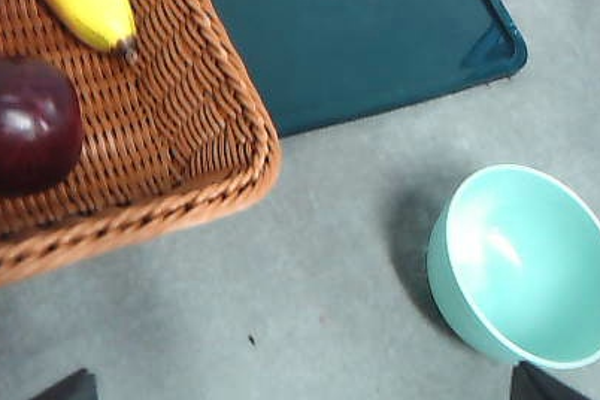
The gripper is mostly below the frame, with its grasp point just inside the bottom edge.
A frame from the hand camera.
Whether the plum is to the gripper's right. Return a boolean.
Answer: False
